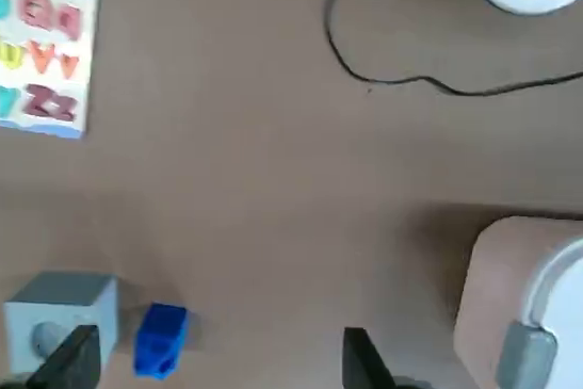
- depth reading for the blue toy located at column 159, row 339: 44.4cm
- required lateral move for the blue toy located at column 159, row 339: left
